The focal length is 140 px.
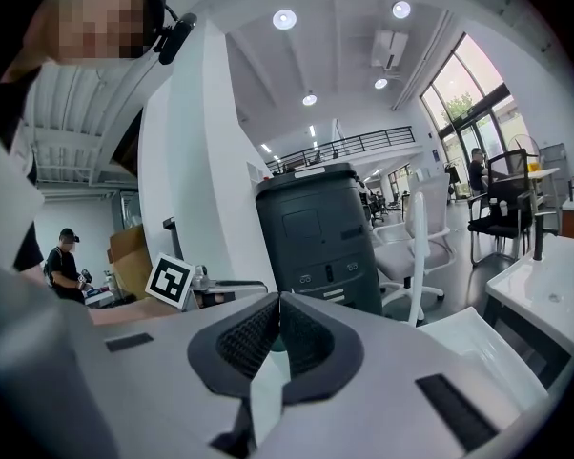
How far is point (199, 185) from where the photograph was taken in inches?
14.11

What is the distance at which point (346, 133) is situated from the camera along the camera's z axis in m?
4.99

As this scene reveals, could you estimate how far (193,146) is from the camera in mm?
349

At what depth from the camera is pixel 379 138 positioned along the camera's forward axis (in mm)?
4547

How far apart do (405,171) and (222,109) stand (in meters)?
7.42

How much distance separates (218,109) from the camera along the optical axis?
409 millimetres

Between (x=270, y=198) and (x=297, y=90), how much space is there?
575.2 cm

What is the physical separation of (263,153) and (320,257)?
6.11 metres

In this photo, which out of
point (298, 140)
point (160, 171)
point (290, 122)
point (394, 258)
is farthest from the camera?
point (298, 140)

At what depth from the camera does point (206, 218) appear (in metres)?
0.37

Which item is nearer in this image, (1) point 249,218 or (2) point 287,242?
(1) point 249,218

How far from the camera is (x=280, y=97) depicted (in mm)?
4010

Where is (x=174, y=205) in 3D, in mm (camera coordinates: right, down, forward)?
(-367, -77, 391)

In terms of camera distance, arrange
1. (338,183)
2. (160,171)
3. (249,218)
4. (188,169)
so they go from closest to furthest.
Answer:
(188,169) → (249,218) → (338,183) → (160,171)

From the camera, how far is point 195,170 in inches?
14.02

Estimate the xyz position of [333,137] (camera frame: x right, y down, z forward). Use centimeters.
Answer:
(201.8, -394.3, 542.3)

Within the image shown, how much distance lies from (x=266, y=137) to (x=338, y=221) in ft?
19.52

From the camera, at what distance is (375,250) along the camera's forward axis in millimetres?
985

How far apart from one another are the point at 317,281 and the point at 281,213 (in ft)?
1.13

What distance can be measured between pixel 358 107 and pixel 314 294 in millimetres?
6788

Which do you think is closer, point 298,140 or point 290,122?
point 290,122

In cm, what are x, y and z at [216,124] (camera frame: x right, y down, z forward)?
(-23.7, -35.8, 39.2)

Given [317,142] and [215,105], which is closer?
[215,105]
